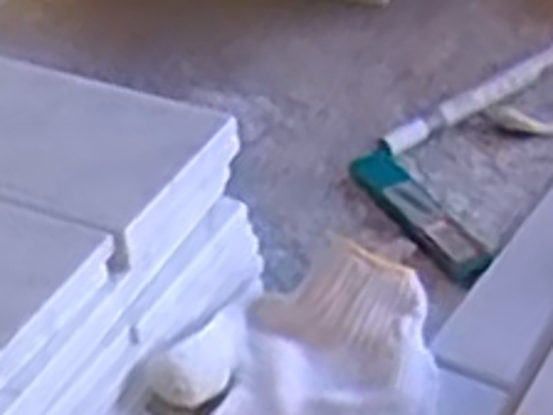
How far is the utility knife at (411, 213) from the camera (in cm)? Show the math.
Edges: (361, 155), (480, 276)
Actual span across the view ≈ 9.4 cm
Span in pixels = √((480 − 361)² + (276 − 155)²) = 170 px
Focal length ≈ 1460 px
Distance from the camera = focal length × actual span / span in pixels = 1460 × 9.4 / 170 = 80.7 cm
